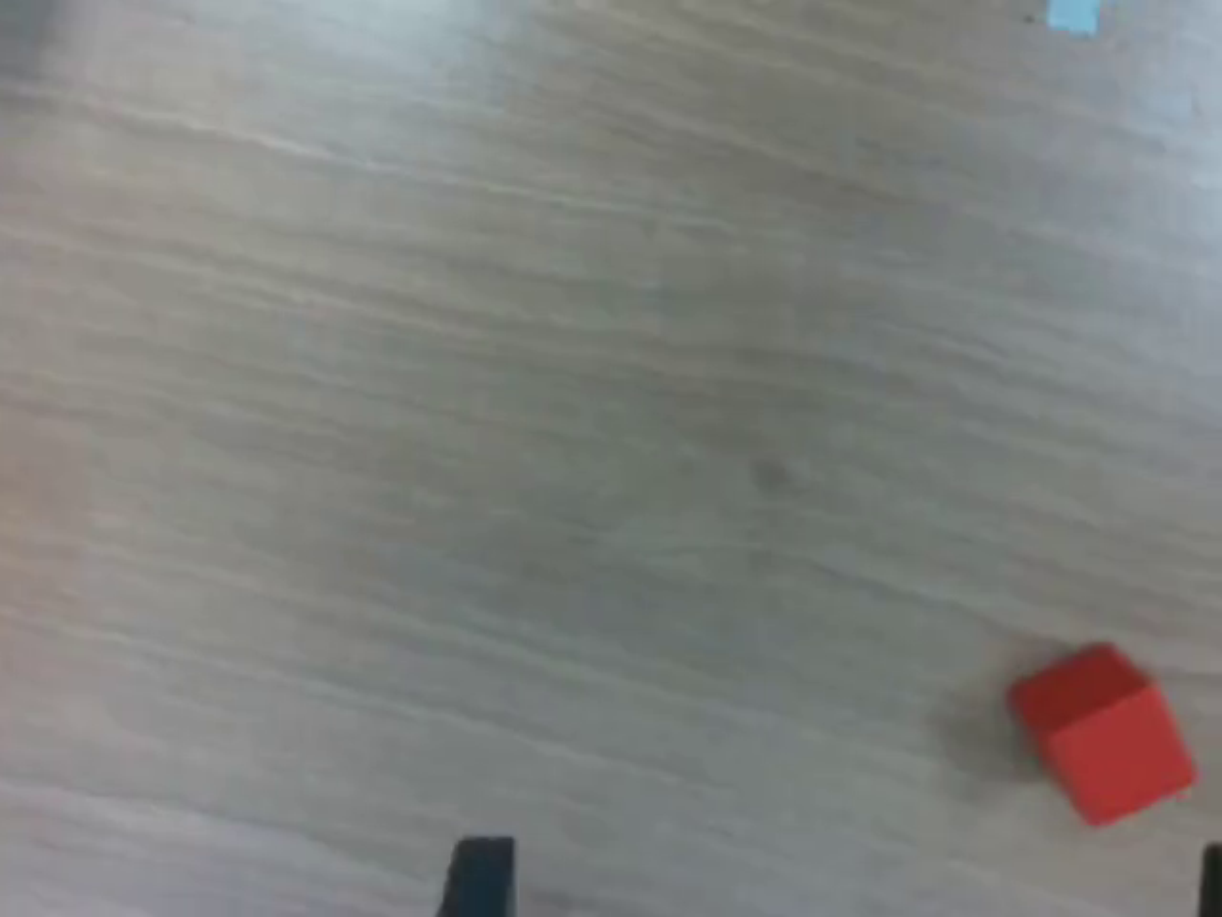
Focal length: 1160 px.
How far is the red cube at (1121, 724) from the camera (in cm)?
23.9
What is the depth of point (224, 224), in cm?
24.9
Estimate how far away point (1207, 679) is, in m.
0.271
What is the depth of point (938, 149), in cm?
24.7
